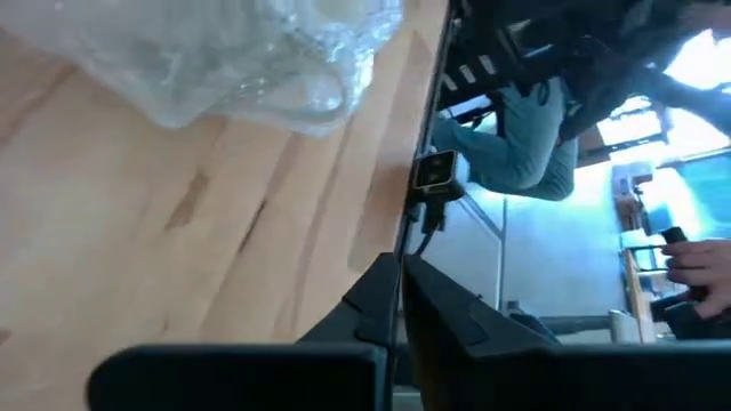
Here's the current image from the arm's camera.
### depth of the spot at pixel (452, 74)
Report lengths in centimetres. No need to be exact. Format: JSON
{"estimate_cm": 75}

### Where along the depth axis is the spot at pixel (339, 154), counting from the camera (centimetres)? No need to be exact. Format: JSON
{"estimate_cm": 32}

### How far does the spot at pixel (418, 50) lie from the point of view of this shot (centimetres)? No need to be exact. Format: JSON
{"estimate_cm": 47}

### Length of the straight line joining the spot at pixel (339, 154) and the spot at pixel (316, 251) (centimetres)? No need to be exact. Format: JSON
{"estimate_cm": 9}

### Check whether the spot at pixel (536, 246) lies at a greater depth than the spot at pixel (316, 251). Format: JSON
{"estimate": true}

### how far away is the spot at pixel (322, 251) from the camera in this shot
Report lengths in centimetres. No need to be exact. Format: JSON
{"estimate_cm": 28}

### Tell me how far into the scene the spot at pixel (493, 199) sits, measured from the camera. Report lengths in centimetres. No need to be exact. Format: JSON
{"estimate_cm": 260}

